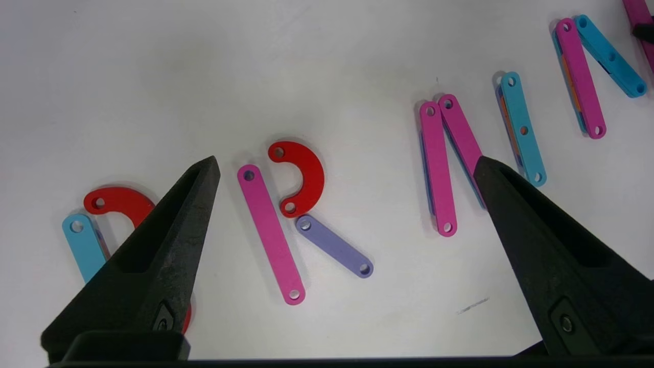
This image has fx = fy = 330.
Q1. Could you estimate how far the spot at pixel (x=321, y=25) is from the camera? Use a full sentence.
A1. Measured from the camera, the spot at pixel (x=321, y=25) is 298 millimetres away.

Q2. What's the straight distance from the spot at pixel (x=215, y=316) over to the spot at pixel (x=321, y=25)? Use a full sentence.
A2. The direct distance between the spot at pixel (x=215, y=316) and the spot at pixel (x=321, y=25) works out to 278 millimetres.

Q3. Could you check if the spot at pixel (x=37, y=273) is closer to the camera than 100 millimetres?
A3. no

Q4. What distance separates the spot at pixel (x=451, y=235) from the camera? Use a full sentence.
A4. The range from the camera to the spot at pixel (x=451, y=235) is 318 millimetres.

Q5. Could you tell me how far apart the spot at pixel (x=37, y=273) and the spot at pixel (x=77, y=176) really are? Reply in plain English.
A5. Straight-line distance, the spot at pixel (x=37, y=273) to the spot at pixel (x=77, y=176): 85 millimetres.

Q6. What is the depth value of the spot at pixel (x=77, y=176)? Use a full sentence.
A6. Looking through the camera, the spot at pixel (x=77, y=176) is about 268 millimetres away.

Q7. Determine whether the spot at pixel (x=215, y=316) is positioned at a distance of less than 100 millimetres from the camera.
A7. no

